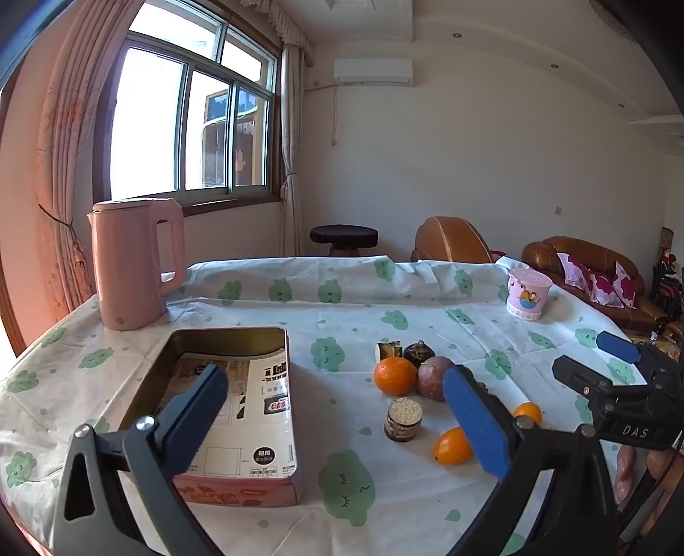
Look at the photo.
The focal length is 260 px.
Question: 0.4 meters: is pixel 284,337 farther than that from the camera?
Options: Yes | No
Answer: No

Question: In this picture, how far from the camera is pixel 495,129?
Options: 1.88 meters | 1.26 meters | 2.78 meters
Answer: 1.88 meters

Question: How far into the scene is pixel 398,211, counting from the camera?
Options: 1.47 meters | 2.45 meters
Answer: 2.45 meters

Question: How much distance separates the camera from pixel 323,114?
Options: 4.77 meters | 2.22 meters | 1.04 meters | 10.23 meters
Answer: 2.22 meters

Question: Is distance camera to pixel 268,137 smaller than 5 meters?
Options: No | Yes
Answer: Yes

Question: Please estimate how far pixel 268,137 lies from pixel 458,299.
Options: 3.25 meters | 2.25 meters
Answer: 2.25 meters

